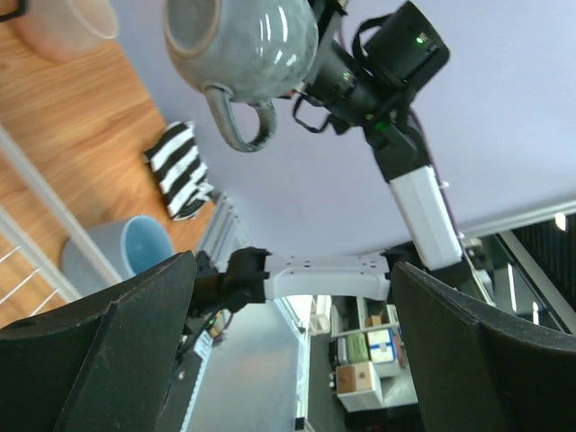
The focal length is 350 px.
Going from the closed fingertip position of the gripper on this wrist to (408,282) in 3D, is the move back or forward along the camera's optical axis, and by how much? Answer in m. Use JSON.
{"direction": "back", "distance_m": 0.025}

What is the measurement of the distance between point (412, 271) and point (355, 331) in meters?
4.248

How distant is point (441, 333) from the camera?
96 millimetres

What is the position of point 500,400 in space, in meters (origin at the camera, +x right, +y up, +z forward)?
(0.041, -0.036, 0.068)

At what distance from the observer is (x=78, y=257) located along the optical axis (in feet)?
1.278

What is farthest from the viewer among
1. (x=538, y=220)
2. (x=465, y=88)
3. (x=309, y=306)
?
(x=309, y=306)

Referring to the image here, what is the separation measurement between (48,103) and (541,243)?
15.728 ft

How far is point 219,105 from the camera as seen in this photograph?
23.0cm

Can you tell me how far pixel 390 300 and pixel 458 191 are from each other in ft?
1.299

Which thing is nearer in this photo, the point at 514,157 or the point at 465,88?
the point at 465,88

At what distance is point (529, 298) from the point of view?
399.8 centimetres

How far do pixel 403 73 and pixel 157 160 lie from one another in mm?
429

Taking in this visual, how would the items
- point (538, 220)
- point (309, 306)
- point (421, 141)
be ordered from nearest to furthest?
point (421, 141) < point (538, 220) < point (309, 306)

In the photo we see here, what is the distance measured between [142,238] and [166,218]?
16.8cm

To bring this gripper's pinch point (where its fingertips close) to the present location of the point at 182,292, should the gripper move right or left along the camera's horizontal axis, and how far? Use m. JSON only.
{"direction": "left", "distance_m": 0.041}

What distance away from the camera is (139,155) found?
1.944 ft

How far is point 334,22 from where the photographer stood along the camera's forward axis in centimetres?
29.6

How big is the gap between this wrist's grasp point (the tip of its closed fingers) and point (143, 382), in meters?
0.071

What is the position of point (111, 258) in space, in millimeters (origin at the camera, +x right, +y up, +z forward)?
(-197, -43, 377)

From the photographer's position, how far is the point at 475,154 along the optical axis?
2.465 ft

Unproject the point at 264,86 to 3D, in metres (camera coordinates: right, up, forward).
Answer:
(-0.019, 0.087, 0.231)

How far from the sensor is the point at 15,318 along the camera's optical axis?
33.5 centimetres

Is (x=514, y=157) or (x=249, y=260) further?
(x=514, y=157)

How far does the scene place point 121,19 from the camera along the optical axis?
661 millimetres

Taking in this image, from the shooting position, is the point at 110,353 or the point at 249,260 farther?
the point at 249,260

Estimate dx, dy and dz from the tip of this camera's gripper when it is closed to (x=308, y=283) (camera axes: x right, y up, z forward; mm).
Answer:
(24, -82, 398)

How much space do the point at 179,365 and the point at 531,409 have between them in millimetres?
542
